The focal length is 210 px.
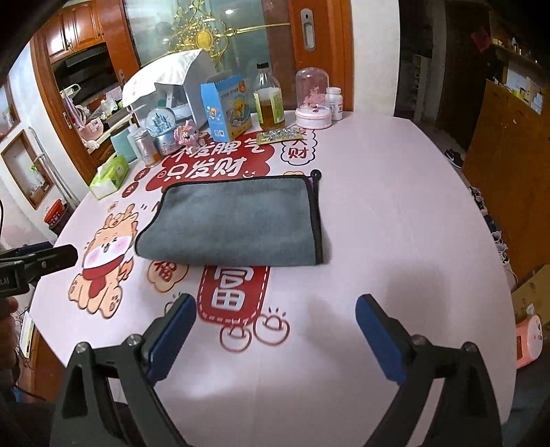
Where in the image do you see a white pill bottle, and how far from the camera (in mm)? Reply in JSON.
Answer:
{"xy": [335, 103], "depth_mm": 499}

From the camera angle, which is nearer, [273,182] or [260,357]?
[260,357]

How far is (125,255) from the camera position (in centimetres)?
32.4

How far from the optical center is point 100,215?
0.424 metres

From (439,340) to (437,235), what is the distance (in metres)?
0.170

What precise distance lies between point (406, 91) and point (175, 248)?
3321 millimetres

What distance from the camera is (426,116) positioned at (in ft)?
7.001

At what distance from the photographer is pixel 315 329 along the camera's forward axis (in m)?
0.221

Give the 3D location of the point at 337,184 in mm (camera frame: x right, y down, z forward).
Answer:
(112, -94, 363)

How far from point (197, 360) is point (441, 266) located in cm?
35.5

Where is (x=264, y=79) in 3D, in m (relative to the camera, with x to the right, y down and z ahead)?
(-0.029, -0.396, 0.422)

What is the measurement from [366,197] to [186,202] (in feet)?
1.076

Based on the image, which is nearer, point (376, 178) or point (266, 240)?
point (266, 240)

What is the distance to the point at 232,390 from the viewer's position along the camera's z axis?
0.186 m

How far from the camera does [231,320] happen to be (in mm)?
238

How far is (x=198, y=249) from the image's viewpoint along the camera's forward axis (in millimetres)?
284

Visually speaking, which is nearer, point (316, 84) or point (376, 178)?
point (376, 178)

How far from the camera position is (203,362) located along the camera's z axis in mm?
208
